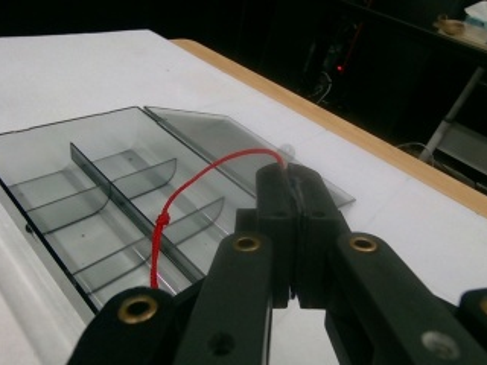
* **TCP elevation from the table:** 12.0 cm.
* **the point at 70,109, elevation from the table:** 0.0 cm.
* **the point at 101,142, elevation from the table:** 1.7 cm.
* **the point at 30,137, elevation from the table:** 3.9 cm.
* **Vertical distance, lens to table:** 19.1 cm.
